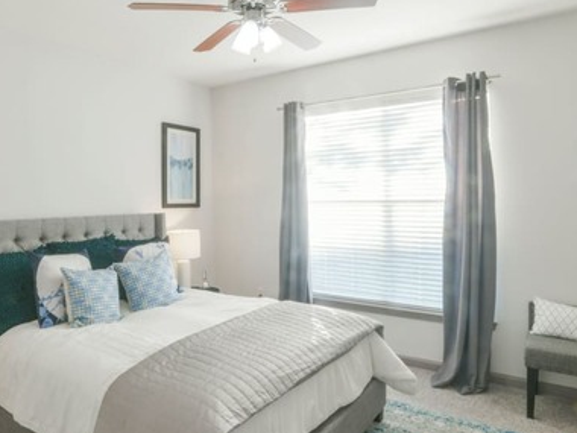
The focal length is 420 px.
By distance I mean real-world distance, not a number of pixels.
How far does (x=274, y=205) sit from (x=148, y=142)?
138 centimetres

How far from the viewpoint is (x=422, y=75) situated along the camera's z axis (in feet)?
11.8

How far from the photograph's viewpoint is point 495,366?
333 cm

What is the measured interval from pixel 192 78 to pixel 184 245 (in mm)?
1752

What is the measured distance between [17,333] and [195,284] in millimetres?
2332

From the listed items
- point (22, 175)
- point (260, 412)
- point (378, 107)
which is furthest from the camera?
point (378, 107)

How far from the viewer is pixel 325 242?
13.7 ft

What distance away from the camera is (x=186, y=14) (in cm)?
289

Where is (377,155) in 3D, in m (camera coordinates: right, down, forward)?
(0.79, -0.53, 3.86)

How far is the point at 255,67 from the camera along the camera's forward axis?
4.12m

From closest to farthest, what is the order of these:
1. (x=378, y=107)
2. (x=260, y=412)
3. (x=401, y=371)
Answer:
(x=260, y=412)
(x=401, y=371)
(x=378, y=107)

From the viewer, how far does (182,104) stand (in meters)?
4.44

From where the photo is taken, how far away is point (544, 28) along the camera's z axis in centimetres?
316

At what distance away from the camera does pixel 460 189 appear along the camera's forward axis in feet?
10.9

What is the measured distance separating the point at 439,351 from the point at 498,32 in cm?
255

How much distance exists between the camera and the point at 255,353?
1932mm

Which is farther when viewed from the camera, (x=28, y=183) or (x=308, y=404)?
(x=28, y=183)

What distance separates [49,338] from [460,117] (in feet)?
10.3

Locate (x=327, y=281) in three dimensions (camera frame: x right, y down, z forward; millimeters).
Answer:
(374, 651, 4177)

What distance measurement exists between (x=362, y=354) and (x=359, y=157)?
79.5 inches

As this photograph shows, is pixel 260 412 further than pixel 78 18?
No

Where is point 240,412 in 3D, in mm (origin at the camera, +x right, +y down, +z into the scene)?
(-179, 727, 1532)

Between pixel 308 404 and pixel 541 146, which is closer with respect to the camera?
pixel 308 404
